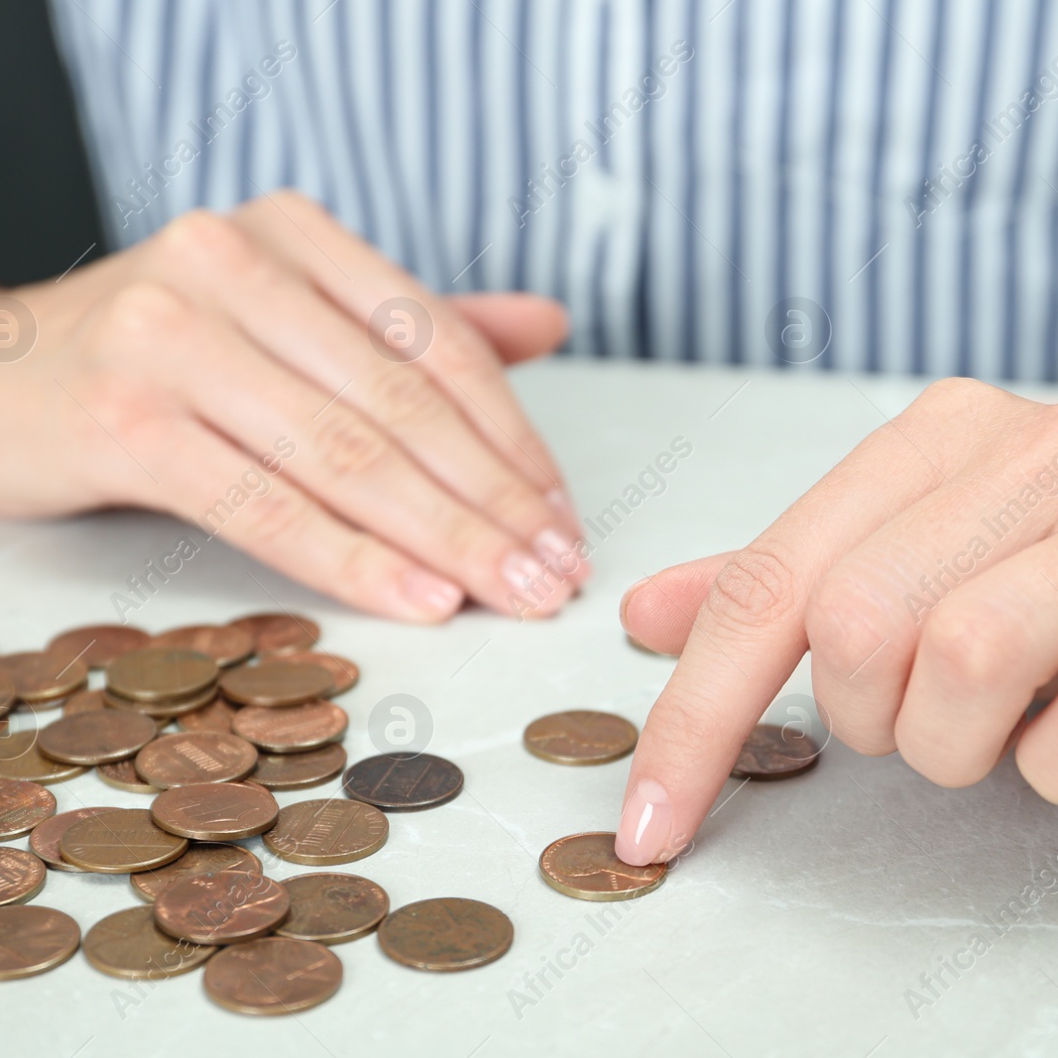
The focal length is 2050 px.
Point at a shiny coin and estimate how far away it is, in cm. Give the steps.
Pixel: (272, 976)
Edges: (203, 981), (340, 971)
Apparent span = sqrt((340 - 203)^2 + (981 - 971)^2) = 137 px
True span ≈ 1.9 cm
Depth = focal length * true span / apparent span = 2050 * 1.9 / 137 = 28.4 cm
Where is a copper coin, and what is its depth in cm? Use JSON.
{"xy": [10, 943], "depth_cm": 28.6}
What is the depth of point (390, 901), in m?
0.30
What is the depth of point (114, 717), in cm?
35.2
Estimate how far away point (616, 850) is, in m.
0.31
